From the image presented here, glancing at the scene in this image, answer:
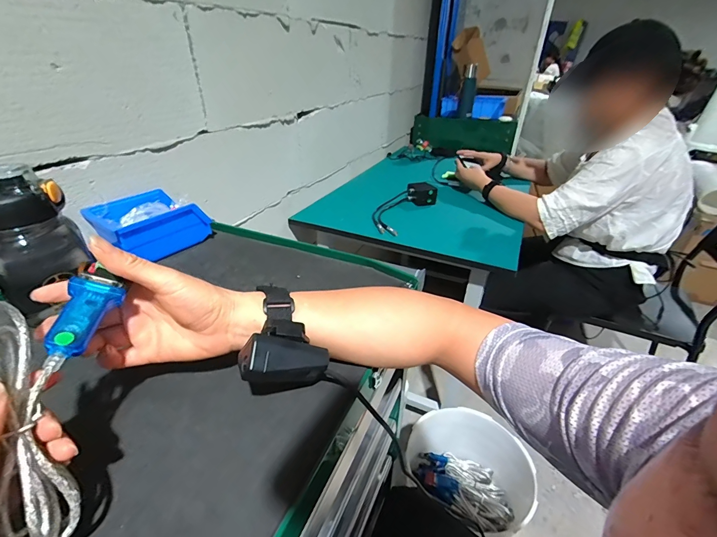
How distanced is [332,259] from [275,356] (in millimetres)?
271

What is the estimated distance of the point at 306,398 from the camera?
317mm

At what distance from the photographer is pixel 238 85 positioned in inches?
28.70

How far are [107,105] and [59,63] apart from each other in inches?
2.68

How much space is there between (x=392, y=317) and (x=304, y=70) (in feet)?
2.762

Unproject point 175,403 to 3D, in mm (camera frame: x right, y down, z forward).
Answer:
(-166, 123, 312)

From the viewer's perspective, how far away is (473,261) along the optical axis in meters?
0.801

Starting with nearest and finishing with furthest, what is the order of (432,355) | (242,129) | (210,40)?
(432,355)
(210,40)
(242,129)

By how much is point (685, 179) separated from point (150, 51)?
47.86 inches

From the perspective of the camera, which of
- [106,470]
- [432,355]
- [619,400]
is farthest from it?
[432,355]

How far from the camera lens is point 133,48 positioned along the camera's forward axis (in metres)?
0.520

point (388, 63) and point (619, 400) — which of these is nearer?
point (619, 400)

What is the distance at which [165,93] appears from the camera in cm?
58.2

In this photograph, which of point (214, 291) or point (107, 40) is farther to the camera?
point (107, 40)

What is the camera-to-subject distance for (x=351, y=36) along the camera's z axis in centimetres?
109.6

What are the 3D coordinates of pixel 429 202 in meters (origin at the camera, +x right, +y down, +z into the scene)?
(0.226, -0.211, 1.094)

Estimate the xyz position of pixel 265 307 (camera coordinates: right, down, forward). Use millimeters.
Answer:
(-83, 35, 308)

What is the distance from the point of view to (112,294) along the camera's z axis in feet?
0.861

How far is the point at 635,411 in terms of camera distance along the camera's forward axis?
0.216m

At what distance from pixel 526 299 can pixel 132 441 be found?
1.168 meters

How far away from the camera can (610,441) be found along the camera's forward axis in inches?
8.90

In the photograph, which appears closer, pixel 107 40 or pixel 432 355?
pixel 432 355
